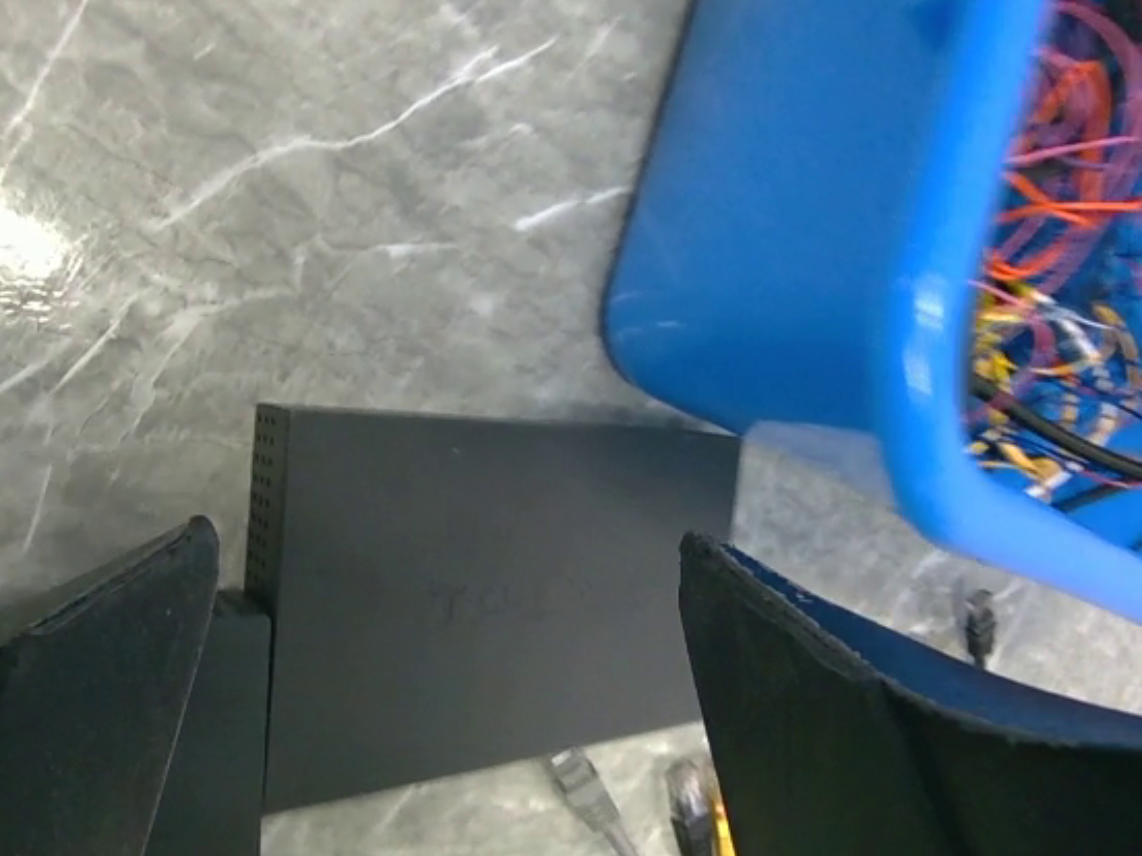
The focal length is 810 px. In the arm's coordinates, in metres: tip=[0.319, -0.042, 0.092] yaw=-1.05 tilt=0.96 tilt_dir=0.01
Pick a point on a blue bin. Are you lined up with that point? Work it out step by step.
Blue bin: at (791, 294)
Spot straight below the gripper: (325, 507)
Offset right in the image ≈ 0.087 m
Offset up in the image ≈ 0.051 m
Image right, in the arm's axes = (cos(yaw), sin(yaw)) = (cos(-1.05), sin(-1.05)) = (0.498, -0.867)
Image up, in the arm's axes = (-sin(yaw), cos(yaw)) = (0.867, 0.498)
Move = offset right × image right + offset up × image up = 0.087 × (0.498, -0.867) + 0.051 × (0.867, 0.498) = (0.088, -0.050) m
New position = tip + move = (0.319, -0.042) + (0.088, -0.050) = (0.407, -0.092) m
Distance to move = √(0.088² + (-0.050)²) = 0.101 m
Lined up (within 0.02 m)? 0.101 ≥ 0.02, so no
